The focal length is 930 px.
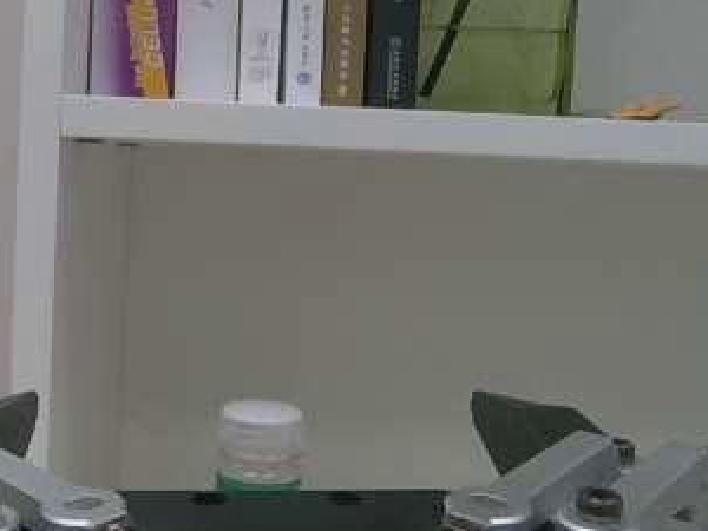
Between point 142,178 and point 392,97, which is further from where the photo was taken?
point 142,178

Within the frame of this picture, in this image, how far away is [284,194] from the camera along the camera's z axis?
2.084 ft

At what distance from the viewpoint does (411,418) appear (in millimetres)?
663

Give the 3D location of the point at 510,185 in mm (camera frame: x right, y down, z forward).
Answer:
(103, -55, 653)

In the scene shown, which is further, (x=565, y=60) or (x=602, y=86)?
(x=602, y=86)

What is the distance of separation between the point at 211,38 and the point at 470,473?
36.9 cm

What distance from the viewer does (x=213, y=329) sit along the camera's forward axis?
2.098 feet

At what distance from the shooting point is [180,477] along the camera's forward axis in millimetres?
647

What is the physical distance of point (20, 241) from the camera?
0.39 metres

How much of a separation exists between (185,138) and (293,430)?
0.14 meters

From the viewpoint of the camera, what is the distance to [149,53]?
0.44 meters

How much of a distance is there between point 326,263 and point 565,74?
0.683ft

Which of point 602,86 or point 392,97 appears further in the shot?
point 602,86

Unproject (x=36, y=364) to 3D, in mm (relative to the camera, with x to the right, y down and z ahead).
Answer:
(-138, 44, 394)

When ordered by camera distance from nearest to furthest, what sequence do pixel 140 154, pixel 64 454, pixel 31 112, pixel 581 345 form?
1. pixel 31 112
2. pixel 64 454
3. pixel 140 154
4. pixel 581 345

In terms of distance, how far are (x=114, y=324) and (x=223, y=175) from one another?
12.6cm

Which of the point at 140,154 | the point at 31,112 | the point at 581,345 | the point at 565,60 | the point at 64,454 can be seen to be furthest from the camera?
the point at 581,345

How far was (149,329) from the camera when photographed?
0.63m

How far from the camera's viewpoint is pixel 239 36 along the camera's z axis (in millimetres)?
441

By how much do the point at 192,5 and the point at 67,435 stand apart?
0.22m

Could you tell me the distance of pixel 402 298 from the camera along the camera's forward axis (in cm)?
65.3

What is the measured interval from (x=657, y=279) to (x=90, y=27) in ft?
1.39

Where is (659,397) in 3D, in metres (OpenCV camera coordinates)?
(0.203, 0.088, 0.680)
